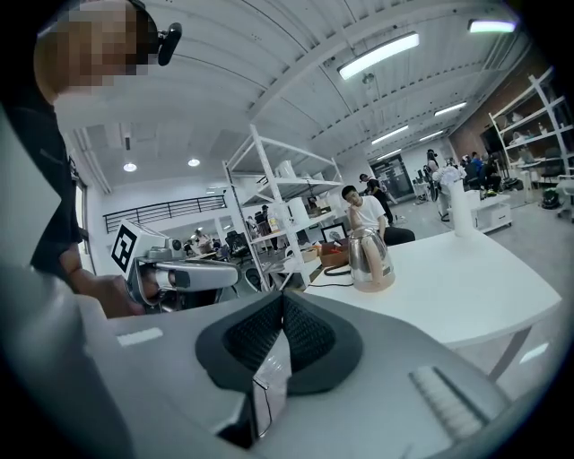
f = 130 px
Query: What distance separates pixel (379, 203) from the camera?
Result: 5.1 ft.
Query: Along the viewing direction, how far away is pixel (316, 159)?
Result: 6.3 ft.
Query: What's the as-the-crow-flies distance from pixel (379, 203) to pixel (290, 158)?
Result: 4.3 ft.
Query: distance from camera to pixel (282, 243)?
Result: 15.6 ft.
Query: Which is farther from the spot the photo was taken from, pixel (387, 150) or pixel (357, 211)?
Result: Pixel (387, 150).
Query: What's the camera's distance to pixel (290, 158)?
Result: 5.4 ft.
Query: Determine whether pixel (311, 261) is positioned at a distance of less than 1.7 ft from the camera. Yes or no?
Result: No.
